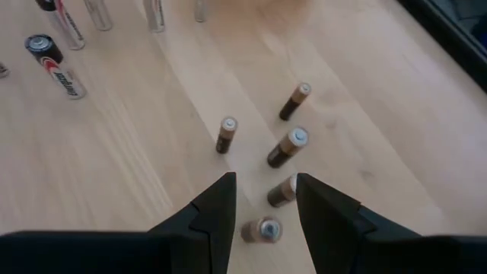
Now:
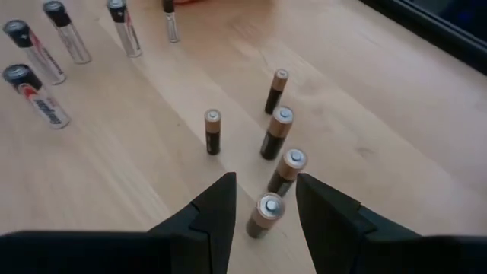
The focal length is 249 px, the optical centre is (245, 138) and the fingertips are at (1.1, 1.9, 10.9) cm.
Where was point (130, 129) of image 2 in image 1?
[144, 112]
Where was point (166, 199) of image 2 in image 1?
[170, 191]
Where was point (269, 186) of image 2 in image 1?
[270, 196]
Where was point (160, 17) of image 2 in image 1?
out of view
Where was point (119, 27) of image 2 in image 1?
[145, 1]
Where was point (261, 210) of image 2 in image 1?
[260, 231]
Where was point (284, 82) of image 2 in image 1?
[304, 97]
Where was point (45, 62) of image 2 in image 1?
[66, 28]
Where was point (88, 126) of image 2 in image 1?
[103, 102]
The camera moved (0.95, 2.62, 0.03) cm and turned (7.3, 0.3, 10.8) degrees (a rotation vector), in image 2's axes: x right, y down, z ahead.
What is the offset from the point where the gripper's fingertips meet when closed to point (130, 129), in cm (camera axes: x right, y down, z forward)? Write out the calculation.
Match in image 1: (144, 112)
Lens distortion: small
Corrected for the turn = (144, 112) rotated by (-7.3, -0.3, -10.8) degrees = (142, 163)
Shift in y = 163 − 129 = 34 px
Pixels from centre = 163 − 138 = 25 px
Depth = (focal length × move down − pixels from centre × move ahead) / shift = (249 × 2.62 − 25 × 0.03) / 34 = (652.38 − 0.75) / 34 = 651.63 / 34 = 19.2 cm
Right of the camera = (x − centre x) × depth / focal length = (130 − 245) × 19.2 / 249 = -8.9 cm
Down from the camera = (y − centre y) × depth / focal length = (129 − 138) × 19.2 / 249 = -0.7 cm
From the fingertips = (right, down, depth) − fingertips = (-8.9, -0.7, 19.2) − (1.1, 1.9, 10.9) = (-10.0, -2.6, 8.3) cm
Between the fingers? no
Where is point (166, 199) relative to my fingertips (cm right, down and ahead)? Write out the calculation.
Match in image 1: (170, 191)
Lens distortion: small
Corrected for the turn = (170, 191) rotated by (-7.3, -0.3, -10.8) degrees = (180, 239)
Shift in y = 239 − 199 = 40 px
Pixels from centre = 239 − 138 = 101 px
Depth = (focal length × move down − pixels from centre × move ahead) / shift = (249 × 2.62 − 101 × 0.03) / 40 = (652.38 − 3.03) / 40 = 649.35 / 40 = 16.2 cm
Right of the camera = (x − centre x) × depth / focal length = (166 − 245) × 16.2 / 249 = -5.1 cm
Down from the camera = (y − centre y) × depth / focal length = (199 − 138) × 16.2 / 249 = 4.0 cm
From the fingertips = (right, down, depth) − fingertips = (-5.1, 4.0, 16.2) − (1.1, 1.9, 10.9) = (-6.2, 2.1, 5.3) cm
Between the fingers? no
